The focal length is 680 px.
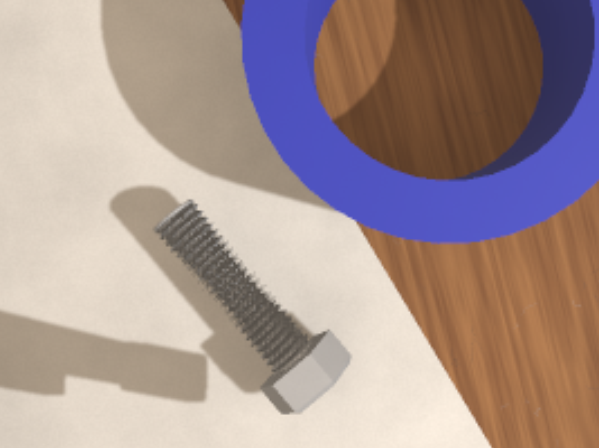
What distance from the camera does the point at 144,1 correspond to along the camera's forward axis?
0.744ft

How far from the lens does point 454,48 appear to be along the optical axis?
0.220m

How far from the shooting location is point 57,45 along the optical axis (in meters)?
0.230

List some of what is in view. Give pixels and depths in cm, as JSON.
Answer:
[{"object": "bolt", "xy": [263, 319], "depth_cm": 21.2}]

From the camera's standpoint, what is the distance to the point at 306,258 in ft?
0.747

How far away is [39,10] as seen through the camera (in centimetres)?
23.0

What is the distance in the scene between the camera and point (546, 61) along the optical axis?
21.4cm

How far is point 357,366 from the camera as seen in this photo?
22.8cm

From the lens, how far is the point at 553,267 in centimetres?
22.2
